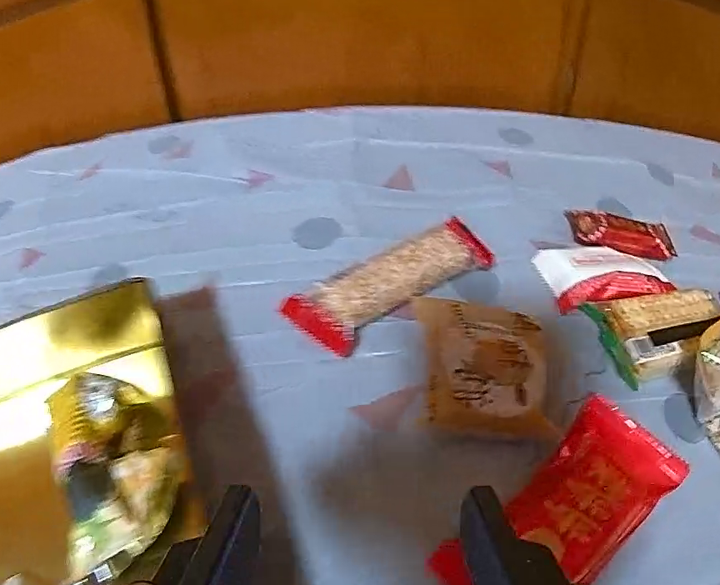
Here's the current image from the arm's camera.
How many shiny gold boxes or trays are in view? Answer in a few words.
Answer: Just one.
From the camera's point of view, which is nearer: the white-and-red packet at (596, 276) or the surface at (558, 103)?
Answer: the white-and-red packet at (596, 276)
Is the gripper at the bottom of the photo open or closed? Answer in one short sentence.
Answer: The gripper is open.
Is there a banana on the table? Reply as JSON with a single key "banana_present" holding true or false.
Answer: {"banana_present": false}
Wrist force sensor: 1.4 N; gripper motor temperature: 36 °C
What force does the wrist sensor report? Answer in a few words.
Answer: 1.4 N
